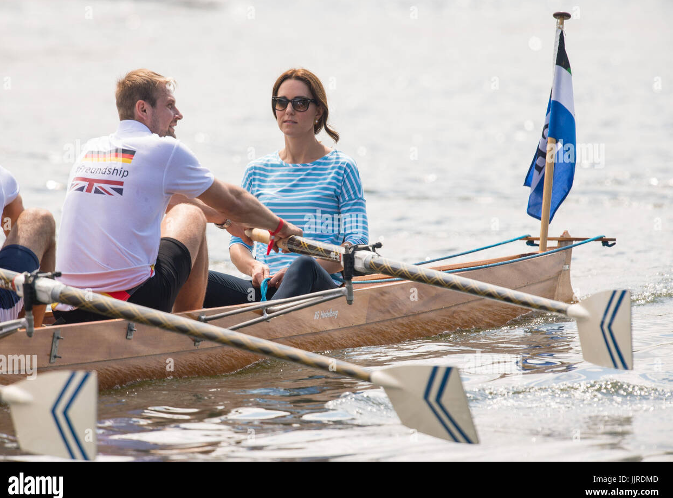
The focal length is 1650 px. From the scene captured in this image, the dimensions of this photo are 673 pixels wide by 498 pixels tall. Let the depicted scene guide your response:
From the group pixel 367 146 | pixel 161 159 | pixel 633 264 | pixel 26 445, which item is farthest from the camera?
pixel 367 146

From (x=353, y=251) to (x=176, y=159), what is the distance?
117cm

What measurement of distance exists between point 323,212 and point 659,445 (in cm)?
377

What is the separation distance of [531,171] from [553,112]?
0.86 meters

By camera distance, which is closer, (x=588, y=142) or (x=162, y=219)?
(x=162, y=219)

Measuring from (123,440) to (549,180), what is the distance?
17.4 feet

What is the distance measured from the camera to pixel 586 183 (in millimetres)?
25821

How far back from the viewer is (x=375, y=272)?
8547 mm

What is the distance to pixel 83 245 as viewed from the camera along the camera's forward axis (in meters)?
7.47

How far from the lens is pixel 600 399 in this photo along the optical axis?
7713 millimetres

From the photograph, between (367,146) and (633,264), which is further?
(367,146)

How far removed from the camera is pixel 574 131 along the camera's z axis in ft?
37.1

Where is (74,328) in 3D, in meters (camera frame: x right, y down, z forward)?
(-1.20, 0.37, 7.57)

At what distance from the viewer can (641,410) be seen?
7401mm

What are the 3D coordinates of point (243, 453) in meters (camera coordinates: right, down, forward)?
(-0.37, 0.80, 6.48)

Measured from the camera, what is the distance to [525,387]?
26.7ft

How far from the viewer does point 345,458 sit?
20.9 ft

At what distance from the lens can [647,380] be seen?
8.24m

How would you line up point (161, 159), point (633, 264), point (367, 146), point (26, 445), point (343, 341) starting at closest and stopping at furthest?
1. point (26, 445)
2. point (161, 159)
3. point (343, 341)
4. point (633, 264)
5. point (367, 146)

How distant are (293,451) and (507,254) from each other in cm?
1188

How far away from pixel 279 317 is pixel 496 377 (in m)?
1.32

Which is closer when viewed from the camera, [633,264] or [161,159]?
[161,159]

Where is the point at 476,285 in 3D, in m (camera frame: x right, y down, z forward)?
(0.69, 0.18, 8.10)
